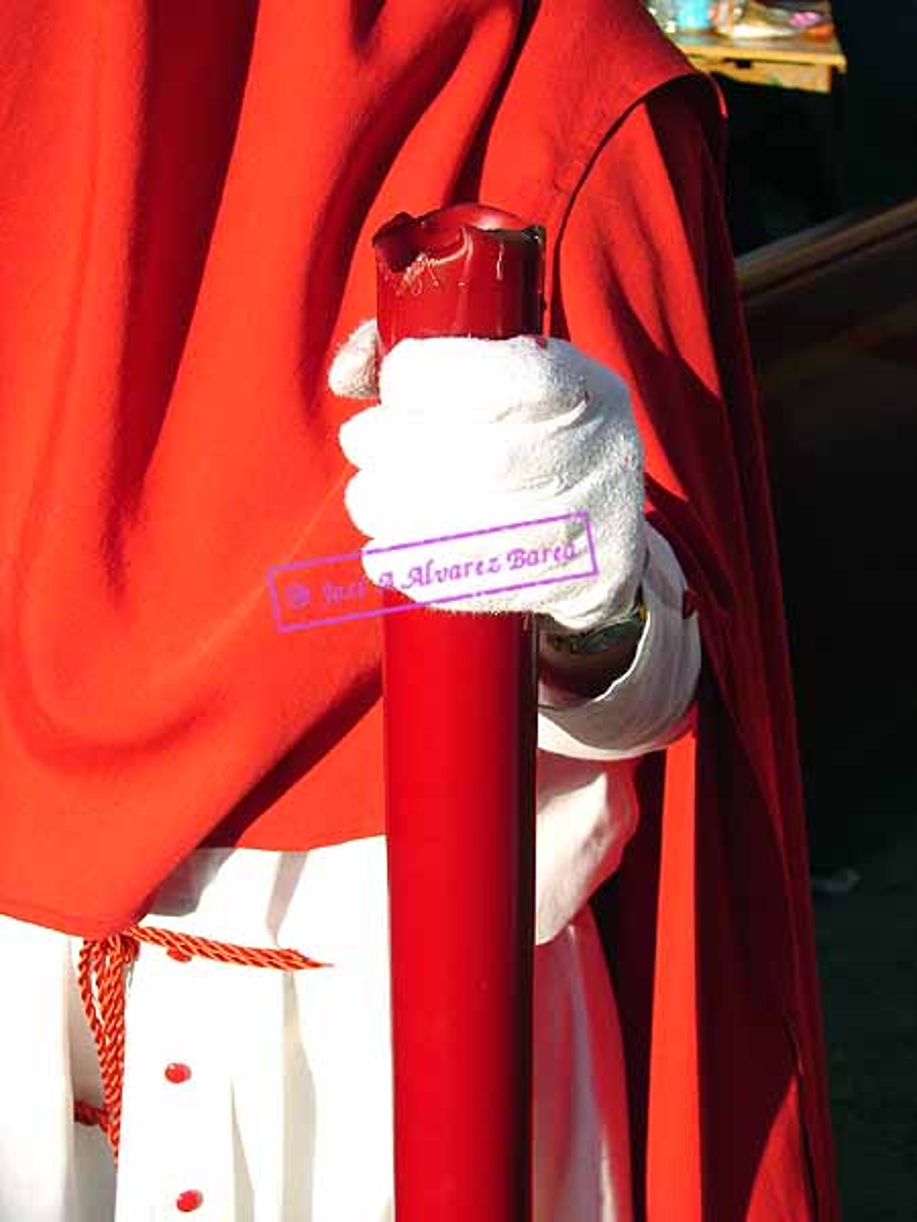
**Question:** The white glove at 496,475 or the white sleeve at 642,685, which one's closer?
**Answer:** Closer: the white glove

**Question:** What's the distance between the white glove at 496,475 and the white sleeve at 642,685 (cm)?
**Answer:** It comes to 18.7 cm.

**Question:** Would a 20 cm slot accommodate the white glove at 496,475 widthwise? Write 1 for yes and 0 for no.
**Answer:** 1

